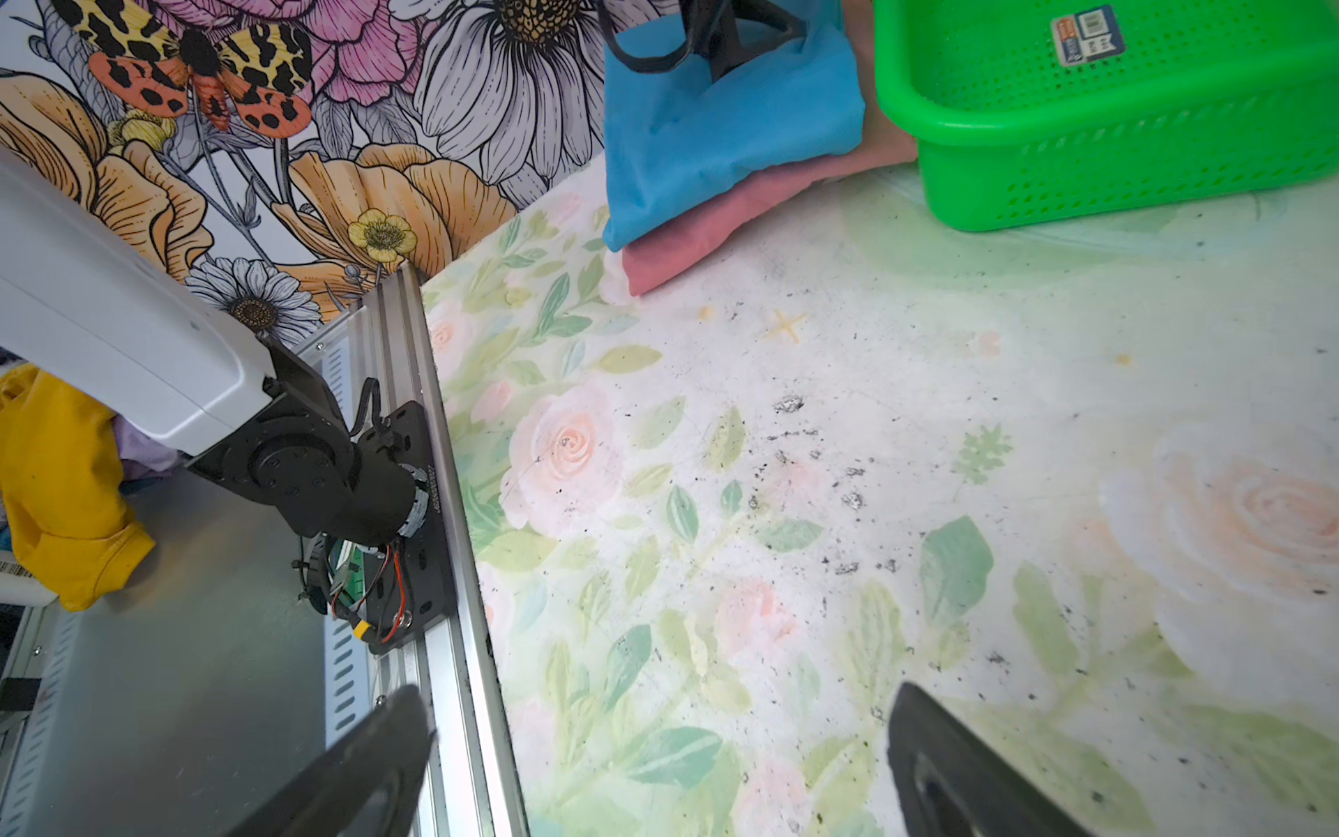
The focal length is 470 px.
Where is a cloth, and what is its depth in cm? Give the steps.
Location: (690, 132)
Edges: (606, 153), (856, 76)
Span in pixels = √((856 − 606)² + (153 − 76)²) = 262 px
True span ≈ 16.3 cm
Distance = focal length × true span / span in pixels = 470 × 16.3 / 262 = 29.2 cm
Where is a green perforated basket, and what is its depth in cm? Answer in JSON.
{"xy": [1206, 114], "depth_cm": 20.6}
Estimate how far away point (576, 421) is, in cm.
36.2
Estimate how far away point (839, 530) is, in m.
0.260
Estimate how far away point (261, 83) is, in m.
0.406
